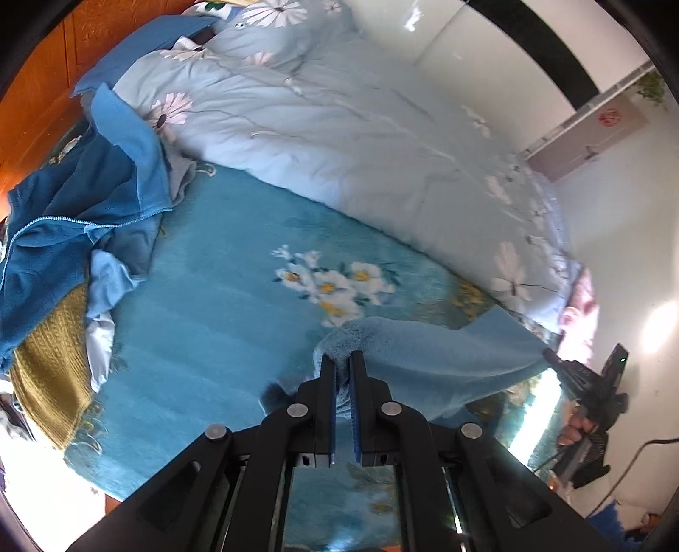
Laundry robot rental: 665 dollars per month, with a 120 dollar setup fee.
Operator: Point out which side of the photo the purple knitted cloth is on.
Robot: The knitted cloth is on the left, but it's mustard yellow, not purple.
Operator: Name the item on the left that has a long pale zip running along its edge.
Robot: It is a blue jacket or zip-up top.
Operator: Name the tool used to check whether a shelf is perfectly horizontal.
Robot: A spirit level.
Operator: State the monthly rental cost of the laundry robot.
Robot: The monthly rental cost is 665 dollars.
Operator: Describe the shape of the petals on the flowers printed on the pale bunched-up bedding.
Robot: The petals are long and narrow, spreading out from the centre like a daisy's.
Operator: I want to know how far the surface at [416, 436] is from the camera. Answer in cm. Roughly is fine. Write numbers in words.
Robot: Six centimetres.
